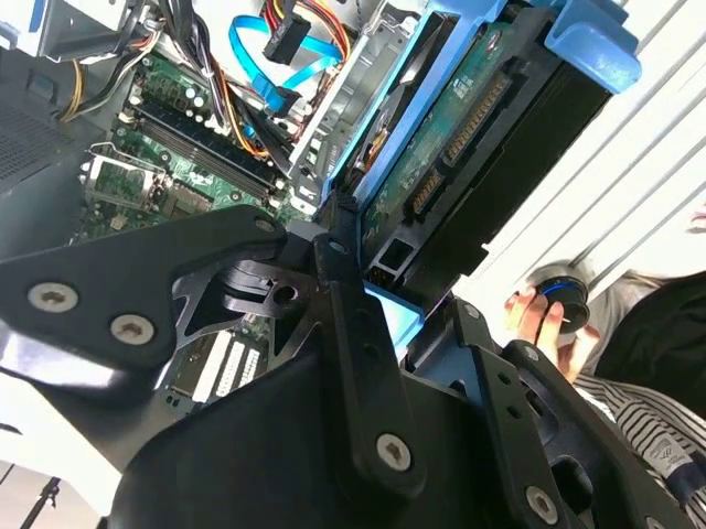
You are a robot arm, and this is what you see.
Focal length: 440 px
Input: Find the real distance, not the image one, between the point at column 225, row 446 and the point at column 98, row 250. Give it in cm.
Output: roughly 4.2 cm
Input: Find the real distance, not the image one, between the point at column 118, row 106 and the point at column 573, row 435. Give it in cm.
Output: roughly 43.6 cm
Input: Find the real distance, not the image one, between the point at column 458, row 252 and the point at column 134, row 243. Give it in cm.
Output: roughly 7.9 cm
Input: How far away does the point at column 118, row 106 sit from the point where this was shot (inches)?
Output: roughly 15.5 in
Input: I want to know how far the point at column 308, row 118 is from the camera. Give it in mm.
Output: roughly 337 mm
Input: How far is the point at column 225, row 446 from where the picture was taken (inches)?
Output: roughly 2.4 in
